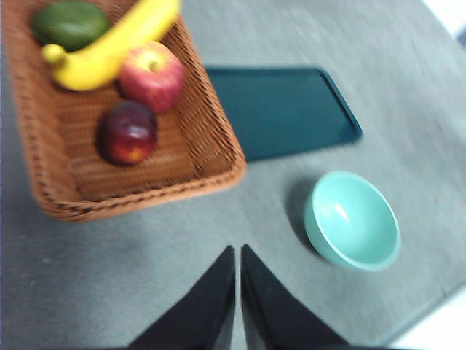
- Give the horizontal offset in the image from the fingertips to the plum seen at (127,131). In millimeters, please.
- Left by 105 millimeters.
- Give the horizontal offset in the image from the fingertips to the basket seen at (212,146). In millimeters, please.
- Left by 31 millimeters.
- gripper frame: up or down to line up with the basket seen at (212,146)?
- Down.
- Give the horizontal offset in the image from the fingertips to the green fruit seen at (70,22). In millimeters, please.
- Left by 184 millimeters.
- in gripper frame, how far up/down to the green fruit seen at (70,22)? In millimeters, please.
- Up by 101 millimeters.
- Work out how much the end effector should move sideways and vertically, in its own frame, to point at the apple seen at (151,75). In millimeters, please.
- Left by 92 millimeters and up by 47 millimeters.
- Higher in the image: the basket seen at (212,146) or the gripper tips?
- The basket seen at (212,146).
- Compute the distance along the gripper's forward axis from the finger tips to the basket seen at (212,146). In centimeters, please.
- 26.0 centimeters.
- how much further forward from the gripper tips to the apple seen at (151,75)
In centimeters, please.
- 25.9 centimeters.
